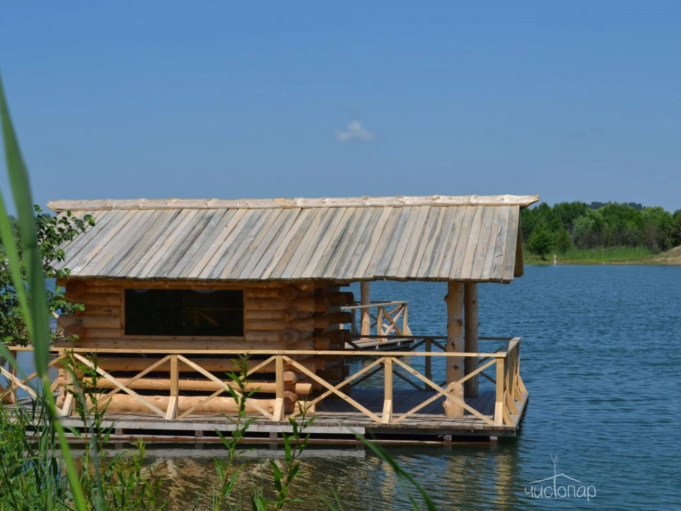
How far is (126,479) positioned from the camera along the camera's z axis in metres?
4.88

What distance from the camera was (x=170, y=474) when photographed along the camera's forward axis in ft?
37.1

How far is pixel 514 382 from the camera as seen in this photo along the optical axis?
563 inches

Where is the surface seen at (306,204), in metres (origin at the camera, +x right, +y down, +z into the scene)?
(-0.56, -0.84, 14.70)

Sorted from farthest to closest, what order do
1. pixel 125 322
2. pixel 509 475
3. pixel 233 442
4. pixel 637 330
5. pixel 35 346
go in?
1. pixel 637 330
2. pixel 125 322
3. pixel 509 475
4. pixel 233 442
5. pixel 35 346

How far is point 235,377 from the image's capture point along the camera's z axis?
3.28 m

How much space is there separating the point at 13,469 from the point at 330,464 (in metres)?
7.51

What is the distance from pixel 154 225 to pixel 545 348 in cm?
1566

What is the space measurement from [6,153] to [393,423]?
37.9ft

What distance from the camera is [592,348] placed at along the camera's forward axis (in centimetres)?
2686

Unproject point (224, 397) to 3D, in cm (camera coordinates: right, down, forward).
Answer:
(-171, 209, 1316)

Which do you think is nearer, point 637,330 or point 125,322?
point 125,322

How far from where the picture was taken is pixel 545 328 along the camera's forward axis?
33.6 metres

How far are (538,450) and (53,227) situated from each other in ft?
24.8

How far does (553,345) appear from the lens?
1086 inches

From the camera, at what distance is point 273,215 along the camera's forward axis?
48.0 ft

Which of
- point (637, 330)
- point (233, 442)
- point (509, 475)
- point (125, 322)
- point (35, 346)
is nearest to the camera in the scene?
point (35, 346)

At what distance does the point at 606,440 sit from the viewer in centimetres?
1393

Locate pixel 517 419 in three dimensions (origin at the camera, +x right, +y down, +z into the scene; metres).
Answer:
(2.54, 2.35, 12.82)

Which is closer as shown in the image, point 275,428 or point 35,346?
point 35,346

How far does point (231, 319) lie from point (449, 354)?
331cm

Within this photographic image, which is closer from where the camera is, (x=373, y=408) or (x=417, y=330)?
(x=373, y=408)

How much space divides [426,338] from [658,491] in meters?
5.30
